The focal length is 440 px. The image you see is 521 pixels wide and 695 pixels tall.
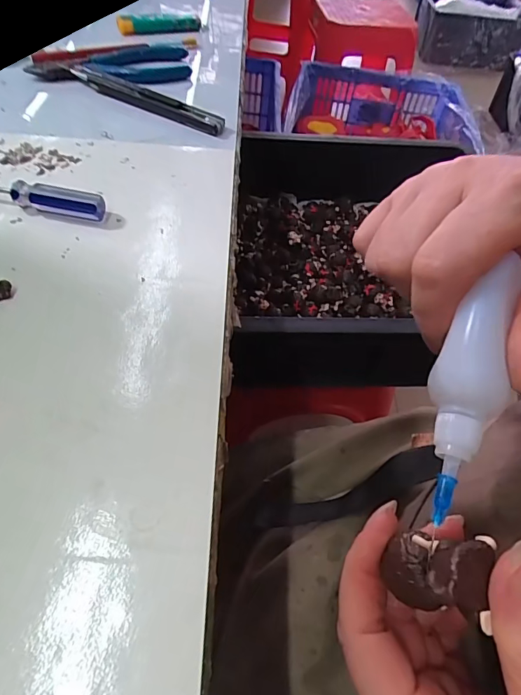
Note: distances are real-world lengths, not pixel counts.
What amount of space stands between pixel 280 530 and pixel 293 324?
0.210 meters

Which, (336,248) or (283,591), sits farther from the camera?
(336,248)

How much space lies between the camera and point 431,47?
1968mm

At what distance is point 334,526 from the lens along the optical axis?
0.299 metres

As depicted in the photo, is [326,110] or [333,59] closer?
[326,110]

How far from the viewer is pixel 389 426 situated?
0.368m

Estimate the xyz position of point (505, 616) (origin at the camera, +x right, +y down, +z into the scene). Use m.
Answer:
(0.069, 0.076, 0.124)

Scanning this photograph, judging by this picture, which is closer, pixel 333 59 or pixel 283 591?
pixel 283 591

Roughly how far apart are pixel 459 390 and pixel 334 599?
0.190 metres

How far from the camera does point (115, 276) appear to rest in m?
0.233

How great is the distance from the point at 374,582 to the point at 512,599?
47 millimetres

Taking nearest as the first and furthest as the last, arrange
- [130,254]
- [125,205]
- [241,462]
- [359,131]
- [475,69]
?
[130,254], [125,205], [241,462], [359,131], [475,69]

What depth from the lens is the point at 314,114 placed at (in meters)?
1.244

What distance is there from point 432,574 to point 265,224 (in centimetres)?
60.6

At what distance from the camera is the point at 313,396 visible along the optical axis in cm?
61.9

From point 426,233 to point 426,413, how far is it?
237 mm

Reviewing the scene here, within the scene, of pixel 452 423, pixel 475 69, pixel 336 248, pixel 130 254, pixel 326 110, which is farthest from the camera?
pixel 475 69

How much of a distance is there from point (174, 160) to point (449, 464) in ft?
0.812

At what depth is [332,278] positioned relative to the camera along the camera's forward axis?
0.625 meters

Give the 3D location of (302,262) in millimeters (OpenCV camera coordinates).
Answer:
(62, -125, 645)

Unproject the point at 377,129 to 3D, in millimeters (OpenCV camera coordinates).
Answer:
(363, -673, 1357)

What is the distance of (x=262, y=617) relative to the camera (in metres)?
0.294

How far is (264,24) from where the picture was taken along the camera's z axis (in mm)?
1771
